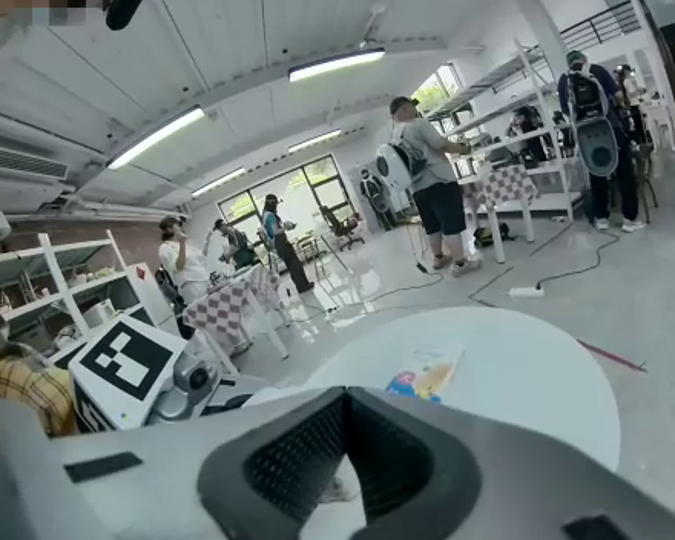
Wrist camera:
<question>Give the pixel coordinates of any table.</question>
<answer>(519, 375)</answer>
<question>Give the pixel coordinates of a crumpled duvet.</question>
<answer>The camera can't see the crumpled duvet from here.</answer>
